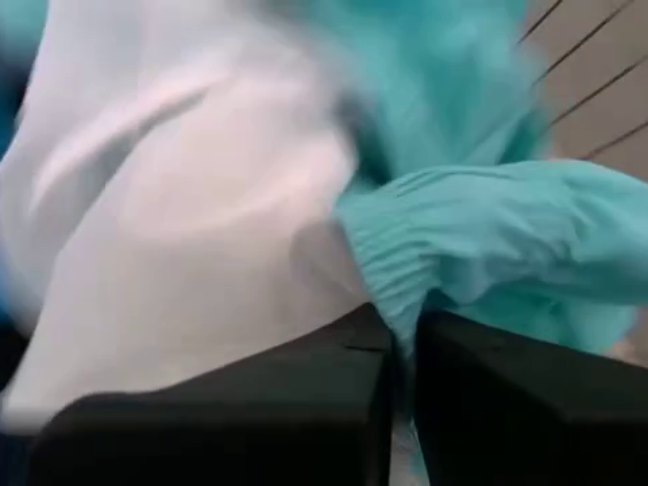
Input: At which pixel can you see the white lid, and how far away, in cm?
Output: I can't tell, because I don't see any white lid.
Input: what is distance between the point at (251, 212) and the point at (297, 192)
Output: Approximately 1.5 centimetres.
Input: Point to a white cloth, then give the depth in cm.
Output: (178, 215), 13.8 centimetres
